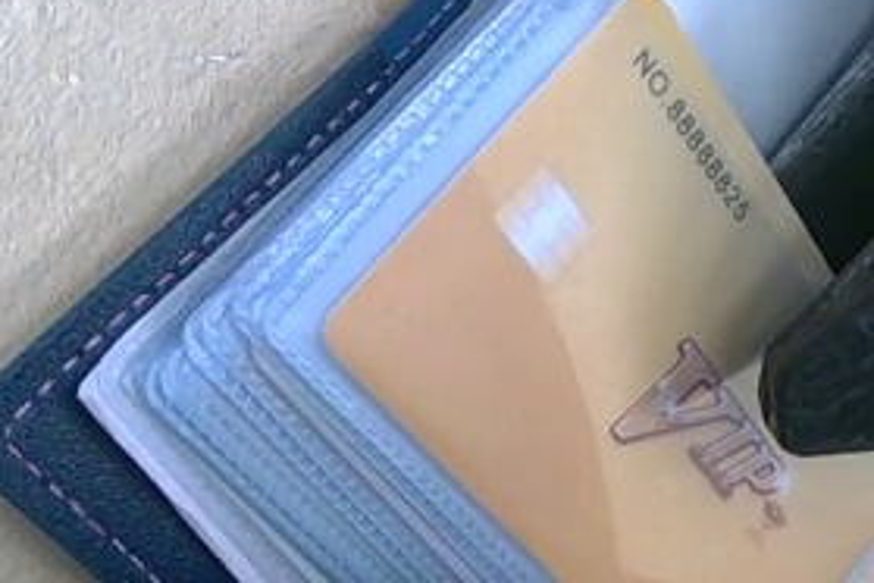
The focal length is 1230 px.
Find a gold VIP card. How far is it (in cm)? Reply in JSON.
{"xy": [565, 330], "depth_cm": 13.6}
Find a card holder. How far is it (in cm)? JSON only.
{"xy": [29, 440], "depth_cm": 11.8}
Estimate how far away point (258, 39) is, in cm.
13.0
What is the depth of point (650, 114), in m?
0.136
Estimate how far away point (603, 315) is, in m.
0.138
